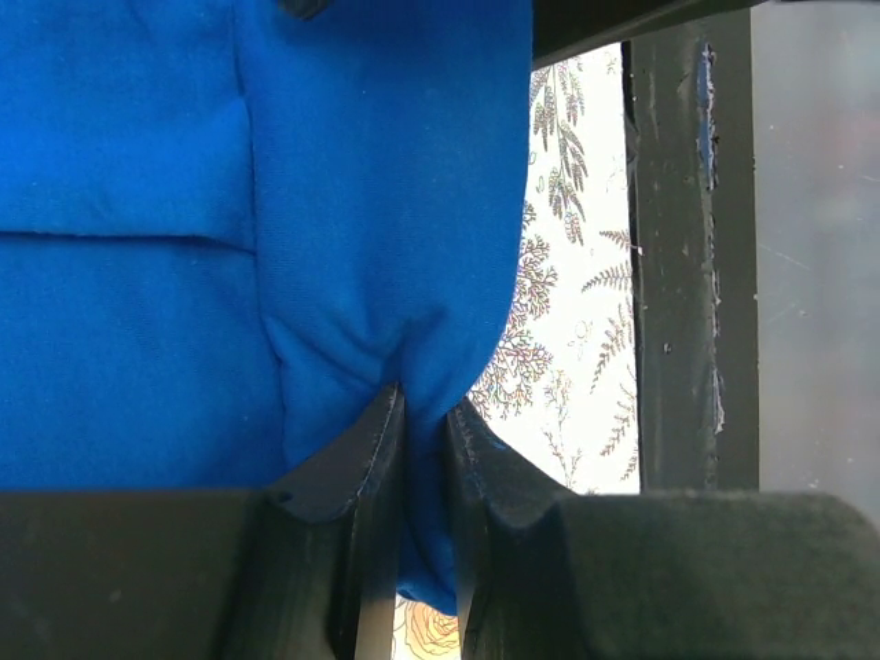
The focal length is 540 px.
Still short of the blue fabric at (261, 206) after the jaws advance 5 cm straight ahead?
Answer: no
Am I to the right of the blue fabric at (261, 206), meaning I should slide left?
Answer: yes
